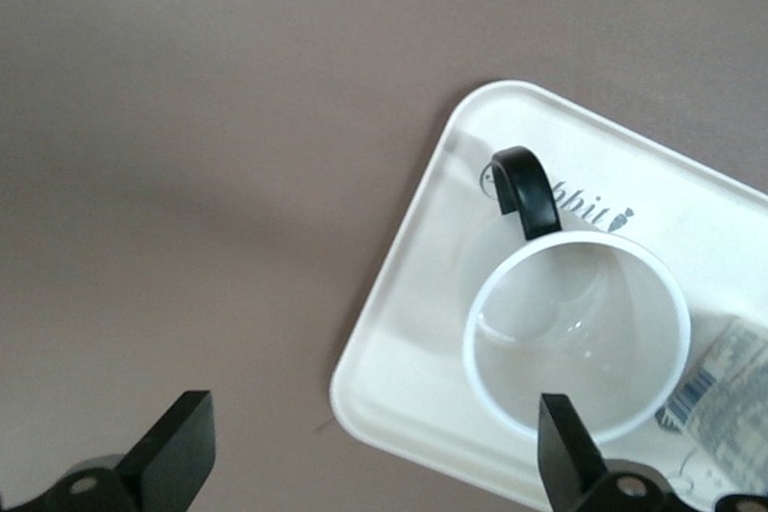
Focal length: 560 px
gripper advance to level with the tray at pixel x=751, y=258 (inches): 5.9
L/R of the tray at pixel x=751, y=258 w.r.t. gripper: right
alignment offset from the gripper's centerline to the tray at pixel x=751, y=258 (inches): right 8.0; up 0.9
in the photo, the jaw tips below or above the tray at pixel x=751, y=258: below
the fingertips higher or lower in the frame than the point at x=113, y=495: higher
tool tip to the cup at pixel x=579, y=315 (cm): 18.4
